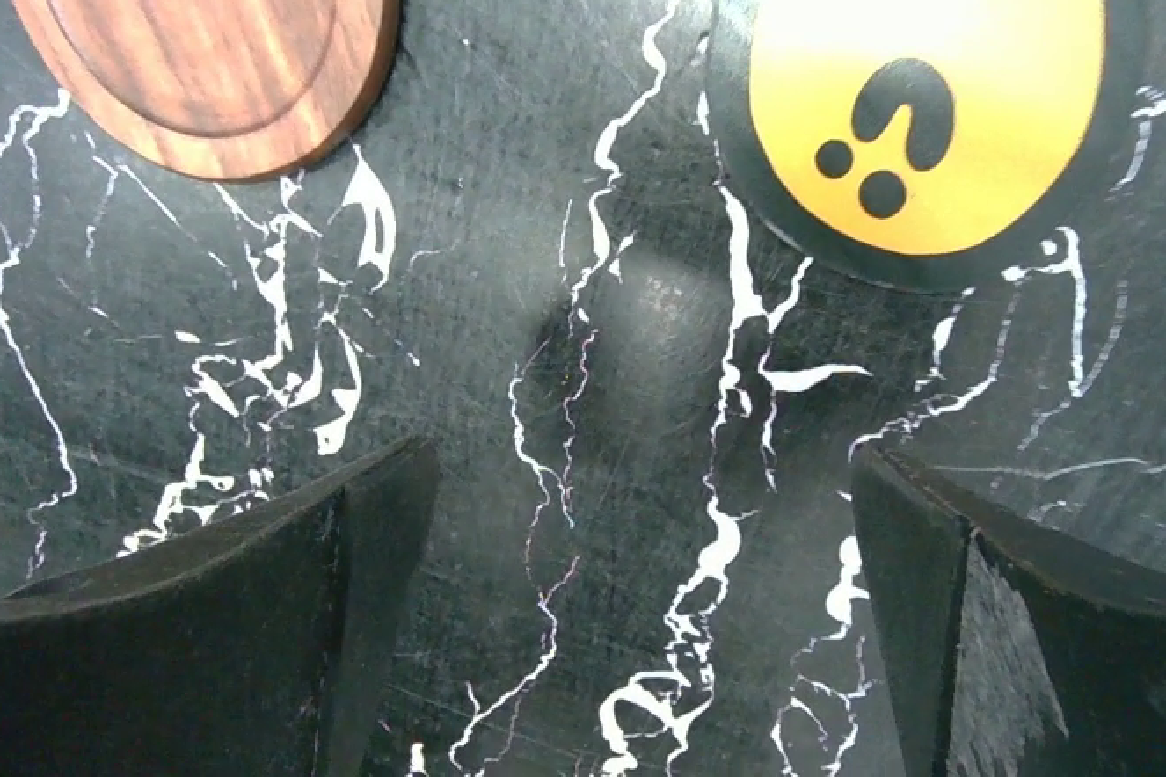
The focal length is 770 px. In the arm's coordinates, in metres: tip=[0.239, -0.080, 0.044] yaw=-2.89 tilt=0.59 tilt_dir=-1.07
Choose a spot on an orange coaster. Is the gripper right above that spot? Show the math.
Orange coaster: pixel (213, 37)
Spot straight below the gripper: (667, 395)
Gap right in the image ≈ -0.097 m
Gap up in the image ≈ 0.081 m
Image right, in the arm's axes = (cos(yaw), sin(yaw)) = (cos(-2.89), sin(-2.89)) = (-0.969, -0.249)
Image up, in the arm's axes = (-sin(yaw), cos(yaw)) = (0.249, -0.969)
Move = gap right × image right + gap up × image up = -0.097 × (-0.969, -0.249) + 0.081 × (0.249, -0.969) = (0.114, -0.054) m
Target = tip + move = (0.239, -0.080) + (0.114, -0.054) = (0.353, -0.134) m
Length of the move = √(0.114² + (-0.054)²) = 0.126 m
Lined up (within 0.02 m)? 0.126 ≥ 0.02, so no
